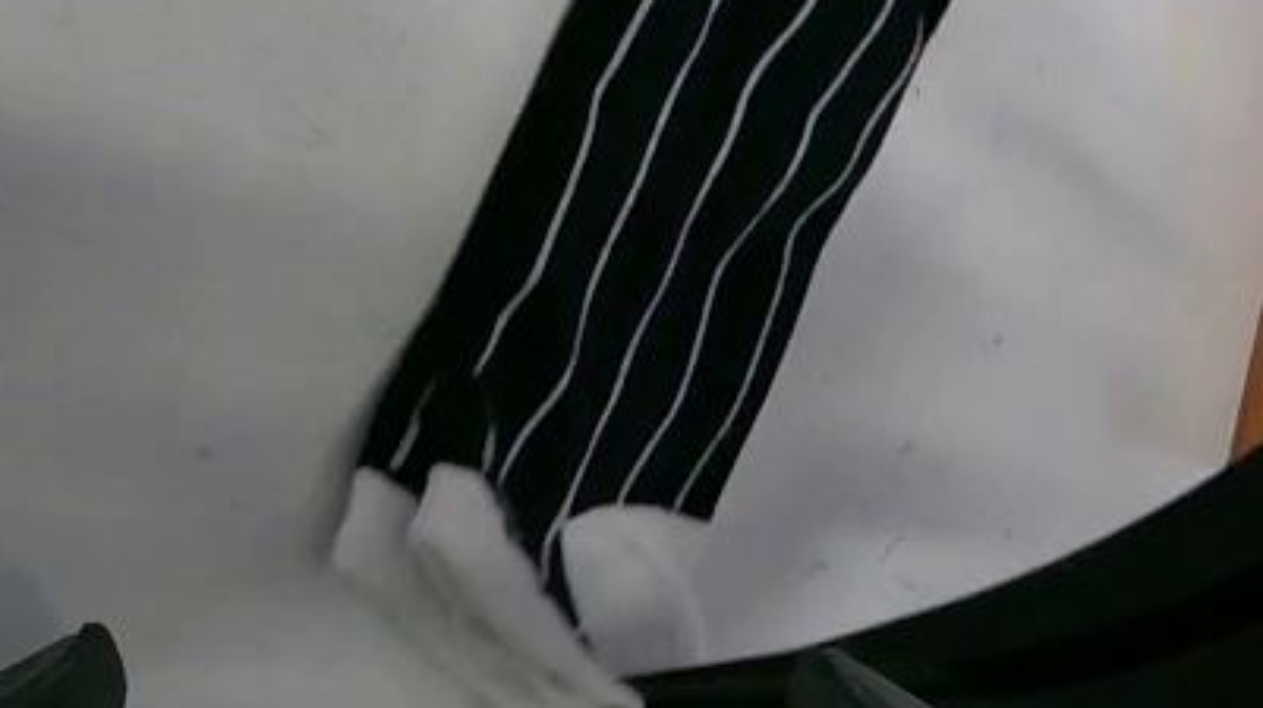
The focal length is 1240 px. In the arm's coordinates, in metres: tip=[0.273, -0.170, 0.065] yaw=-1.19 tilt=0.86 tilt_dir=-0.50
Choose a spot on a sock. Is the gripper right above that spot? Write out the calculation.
Sock: at (565, 413)
Spot straight below the gripper: (227, 538)
Offset right in the image ≈ 0.059 m
Offset up in the image ≈ 0.011 m
Image right, in the arm's axes = (cos(yaw), sin(yaw)) = (cos(-1.19), sin(-1.19)) = (0.372, -0.928)
Image up, in the arm's axes = (-sin(yaw), cos(yaw)) = (0.928, 0.372)
Move = offset right × image right + offset up × image up = 0.059 × (0.372, -0.928) + 0.011 × (0.928, 0.372) = (0.032, -0.051) m
New position = tip + move = (0.273, -0.170) + (0.032, -0.051) = (0.305, -0.221) m
Distance to move = √(0.032² + (-0.051)²) = 0.060 m
Lined up (within 0.02 m)? 0.060 ≥ 0.02, so no
